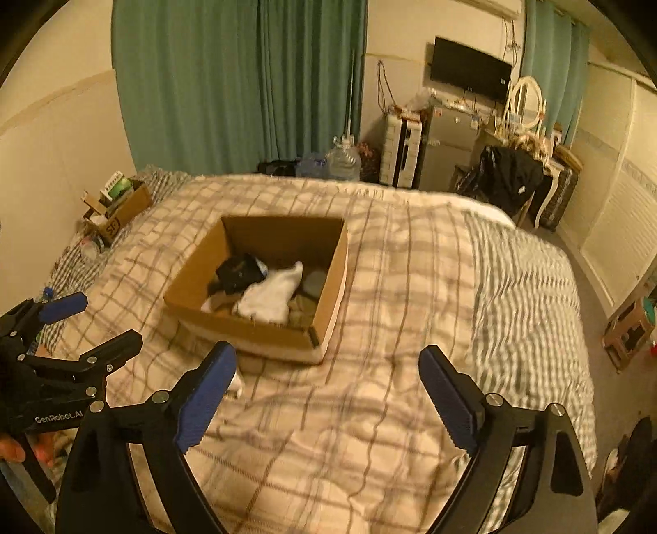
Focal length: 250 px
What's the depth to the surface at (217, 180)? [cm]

66.9

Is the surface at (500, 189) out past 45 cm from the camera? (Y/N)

Y.

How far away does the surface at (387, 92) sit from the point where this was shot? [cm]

173.4

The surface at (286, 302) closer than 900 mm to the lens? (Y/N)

Y.

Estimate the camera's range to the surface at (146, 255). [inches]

16.9

